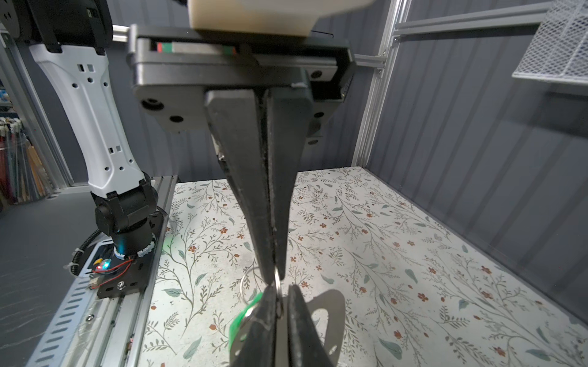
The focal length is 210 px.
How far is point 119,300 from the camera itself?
13.48 inches

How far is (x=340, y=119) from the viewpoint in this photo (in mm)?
813

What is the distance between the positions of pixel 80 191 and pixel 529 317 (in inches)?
41.23

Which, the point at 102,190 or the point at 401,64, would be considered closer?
the point at 102,190

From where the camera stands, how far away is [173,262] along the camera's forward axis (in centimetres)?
40.9

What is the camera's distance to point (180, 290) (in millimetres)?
362

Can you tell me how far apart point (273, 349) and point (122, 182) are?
378mm

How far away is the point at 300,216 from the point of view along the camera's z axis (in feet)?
1.837

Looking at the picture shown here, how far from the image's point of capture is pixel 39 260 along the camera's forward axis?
387 mm

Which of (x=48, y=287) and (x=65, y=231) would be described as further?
(x=65, y=231)

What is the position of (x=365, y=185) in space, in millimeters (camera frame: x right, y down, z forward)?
(292, 22, 734)

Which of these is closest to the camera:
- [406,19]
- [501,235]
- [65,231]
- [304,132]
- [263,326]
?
[263,326]

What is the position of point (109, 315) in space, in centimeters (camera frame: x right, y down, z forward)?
(-26.9, 20.0, 31.9)

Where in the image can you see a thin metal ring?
(278, 280)

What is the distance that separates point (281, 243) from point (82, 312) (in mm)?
418

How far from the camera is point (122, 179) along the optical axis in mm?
336

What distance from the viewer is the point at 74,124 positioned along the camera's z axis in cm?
29.1

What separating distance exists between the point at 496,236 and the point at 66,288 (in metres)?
0.898
